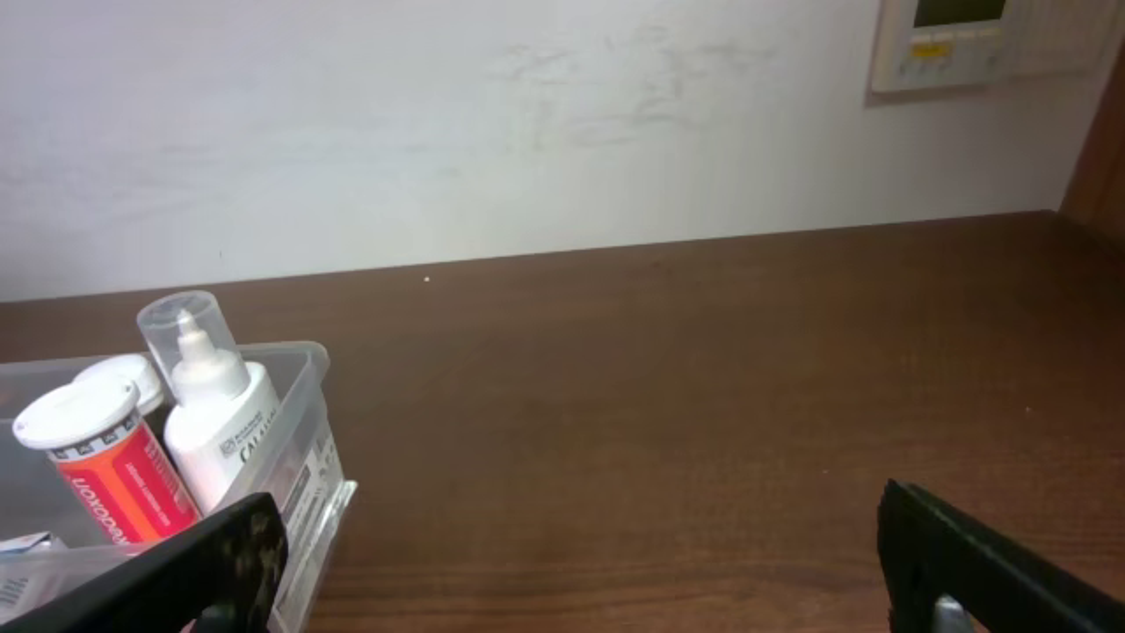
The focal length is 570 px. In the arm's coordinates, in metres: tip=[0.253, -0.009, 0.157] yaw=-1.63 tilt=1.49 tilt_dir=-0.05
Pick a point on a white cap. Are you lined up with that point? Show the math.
White cap: at (88, 405)
Spot straight below the gripper: below the image
Offset right in the image ~ -0.167 m
Offset up in the image ~ 0.089 m
Image right, in the arm's axes = (cos(yaw), sin(yaw)) = (cos(-1.63), sin(-1.63)) = (-0.059, -0.998)
Image up, in the arm's axes = (-sin(yaw), cos(yaw)) = (0.998, -0.059)
Move = offset right * image right + offset up * image up = -0.167 * (-0.059, -0.998) + 0.089 * (0.998, -0.059) = (0.099, 0.161) m
Goal = tip + move = (0.253, -0.009) + (0.099, 0.161) = (0.352, 0.152) m
Distance to move = sqrt(0.099**2 + 0.161**2) = 0.189 m
Lined up (within 0.02 m)? 0.189 >= 0.02, so no
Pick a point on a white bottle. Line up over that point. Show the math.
White bottle: at (224, 414)
Spot straight below the gripper: below the image
Offset right in the image ~ -0.151 m
Offset up in the image ~ 0.127 m
Image right, in the arm's axes = (cos(yaw), sin(yaw)) = (cos(-1.63), sin(-1.63)) = (-0.059, -0.998)
Image up, in the arm's axes = (-sin(yaw), cos(yaw)) = (0.998, -0.059)
Move = offset right * image right + offset up * image up = -0.151 * (-0.059, -0.998) + 0.127 * (0.998, -0.059) = (0.136, 0.143) m
Goal = tip + move = (0.253, -0.009) + (0.136, 0.143) = (0.389, 0.134) m
Distance to move = sqrt(0.136**2 + 0.143**2) = 0.197 m
Already lined up (within 0.02 m)? 0.197 >= 0.02, so no
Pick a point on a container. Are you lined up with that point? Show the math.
Container: at (41, 509)
Spot straight below the gripper: below the image
Offset right in the image ~ -0.325 m
Offset up in the image ~ 0.172 m
Image right, in the arm's axes = (cos(yaw), sin(yaw)) = (cos(-1.63), sin(-1.63)) = (-0.059, -0.998)
Image up, in the arm's axes = (-sin(yaw), cos(yaw)) = (0.998, -0.059)
Move = offset right * image right + offset up * image up = -0.325 * (-0.059, -0.998) + 0.172 * (0.998, -0.059) = (0.191, 0.314) m
Goal = tip + move = (0.253, -0.009) + (0.191, 0.314) = (0.444, 0.305) m
Distance to move = sqrt(0.191**2 + 0.314**2) = 0.368 m
Lined up (within 0.02 m)? 0.368 >= 0.02, so no
